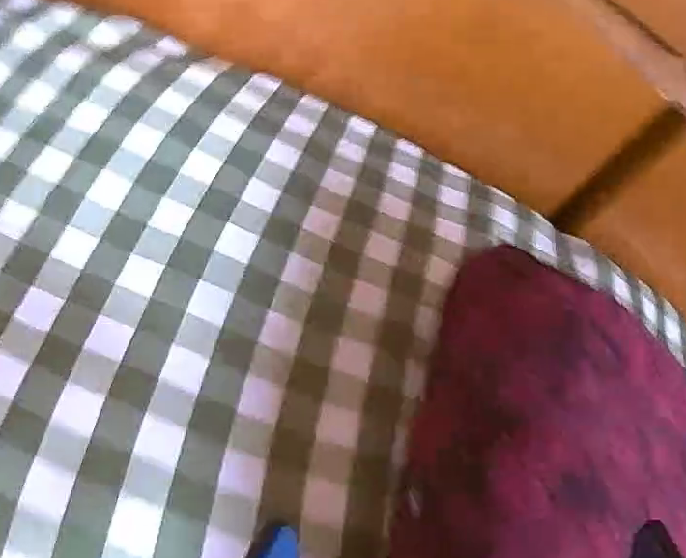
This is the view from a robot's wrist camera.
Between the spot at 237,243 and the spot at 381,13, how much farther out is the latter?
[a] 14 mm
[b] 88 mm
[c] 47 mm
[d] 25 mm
b

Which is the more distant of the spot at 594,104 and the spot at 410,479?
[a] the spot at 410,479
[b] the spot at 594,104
b

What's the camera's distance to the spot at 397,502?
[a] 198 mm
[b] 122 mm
a

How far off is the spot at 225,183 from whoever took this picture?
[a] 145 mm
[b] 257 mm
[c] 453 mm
b

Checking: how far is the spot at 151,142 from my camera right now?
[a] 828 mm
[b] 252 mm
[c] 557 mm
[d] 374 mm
b

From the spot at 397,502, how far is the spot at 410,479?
10 mm

